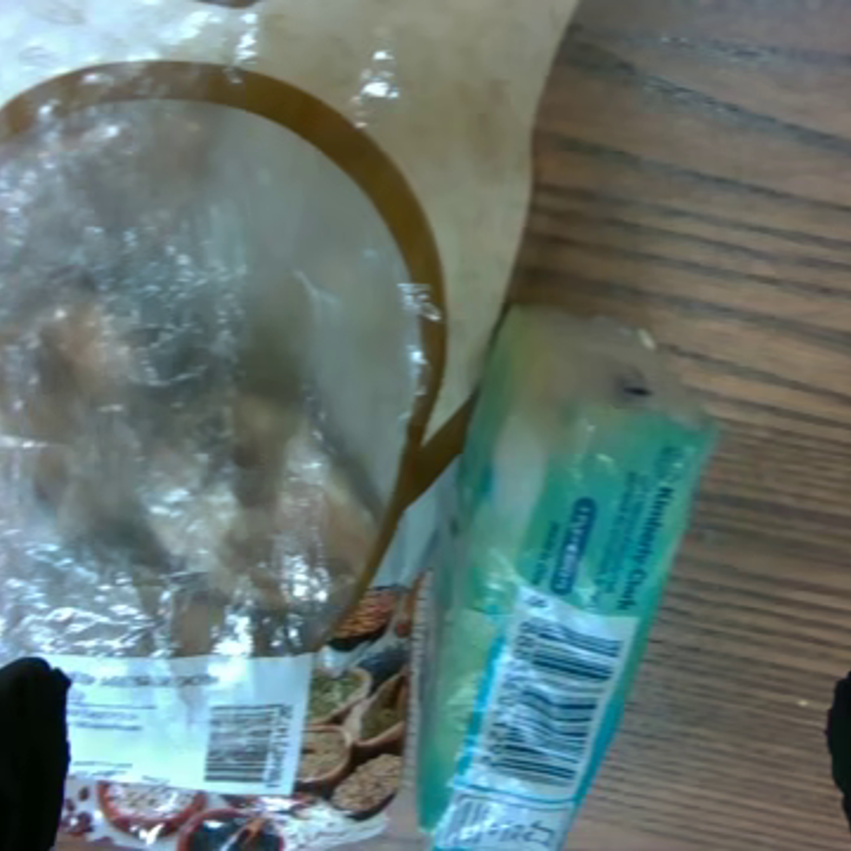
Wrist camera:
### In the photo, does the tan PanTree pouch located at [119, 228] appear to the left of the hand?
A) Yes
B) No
A

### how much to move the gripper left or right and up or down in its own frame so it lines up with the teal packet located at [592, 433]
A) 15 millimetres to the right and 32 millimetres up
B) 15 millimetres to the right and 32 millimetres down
A

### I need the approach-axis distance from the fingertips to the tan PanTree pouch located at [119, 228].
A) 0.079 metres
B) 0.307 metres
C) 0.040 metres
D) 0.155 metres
C

